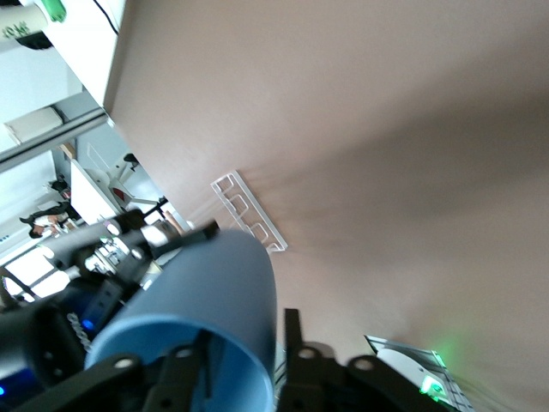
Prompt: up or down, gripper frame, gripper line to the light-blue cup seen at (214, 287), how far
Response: up by 2.6 centimetres

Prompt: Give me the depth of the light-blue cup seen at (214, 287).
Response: 14.7 centimetres

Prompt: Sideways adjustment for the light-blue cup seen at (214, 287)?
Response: left by 1.7 centimetres

